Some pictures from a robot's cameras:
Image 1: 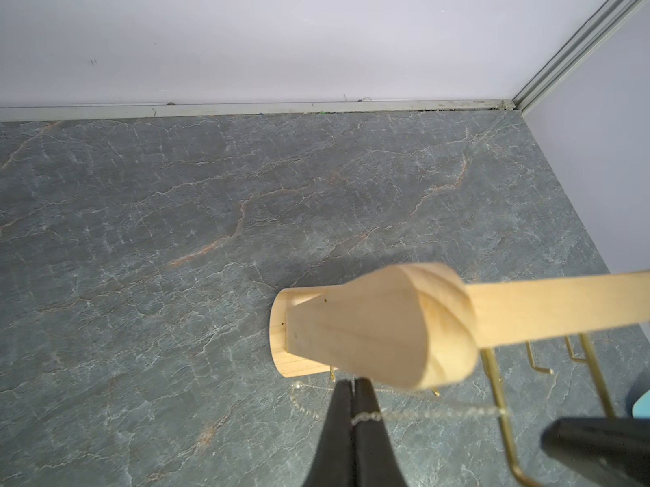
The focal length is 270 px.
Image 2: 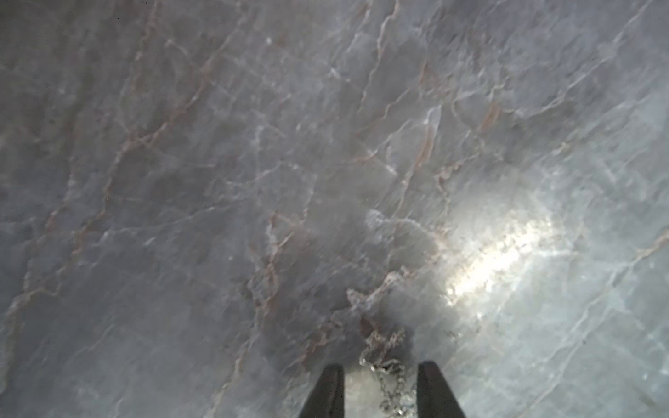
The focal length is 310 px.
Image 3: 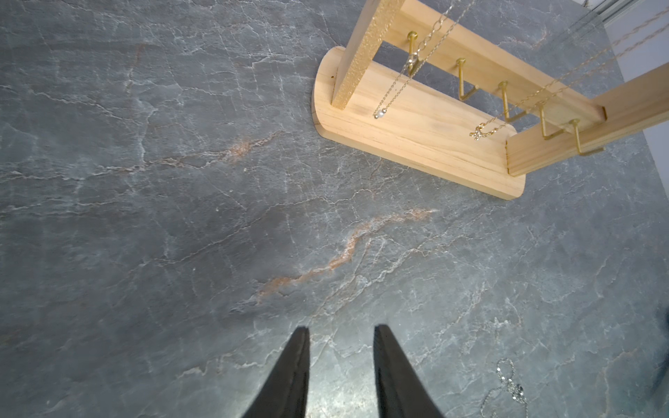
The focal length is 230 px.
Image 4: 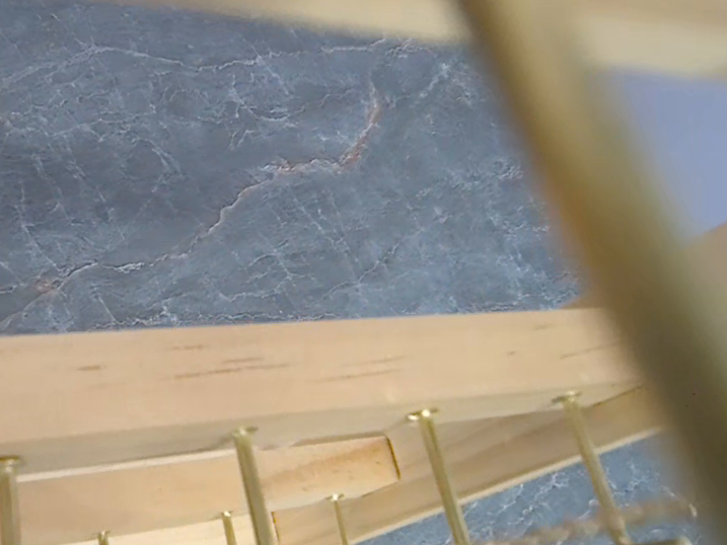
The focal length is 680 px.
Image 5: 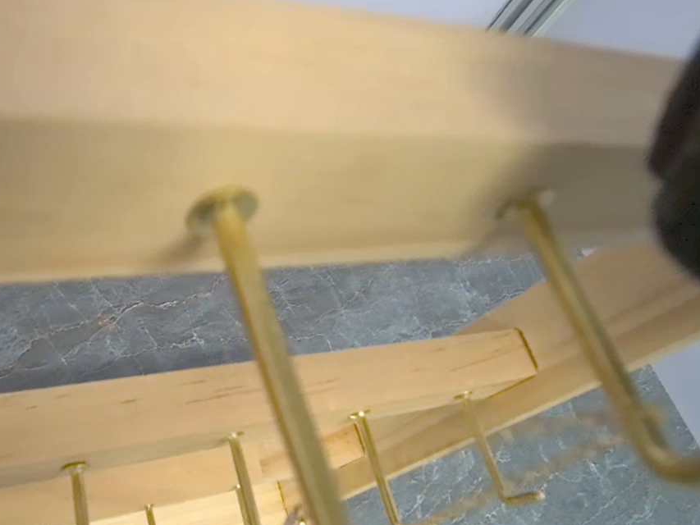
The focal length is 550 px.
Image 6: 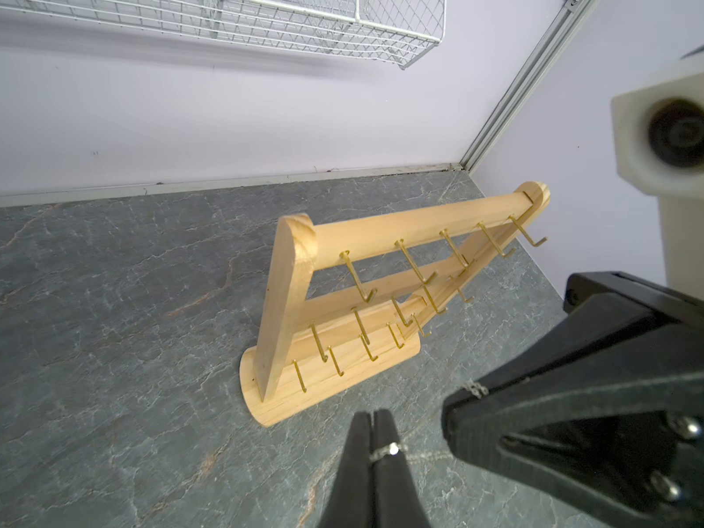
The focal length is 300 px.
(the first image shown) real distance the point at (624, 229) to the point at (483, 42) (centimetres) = 42.5
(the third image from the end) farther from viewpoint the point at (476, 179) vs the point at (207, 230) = point at (476, 179)
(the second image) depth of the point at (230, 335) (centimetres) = 10.9
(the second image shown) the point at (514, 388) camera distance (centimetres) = 10.1
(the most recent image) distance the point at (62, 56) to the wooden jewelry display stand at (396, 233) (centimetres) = 43.6
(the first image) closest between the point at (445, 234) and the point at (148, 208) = point at (148, 208)
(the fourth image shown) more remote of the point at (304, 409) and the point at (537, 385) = point at (537, 385)
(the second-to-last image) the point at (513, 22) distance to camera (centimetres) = 69.6
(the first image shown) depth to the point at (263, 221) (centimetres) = 36.1
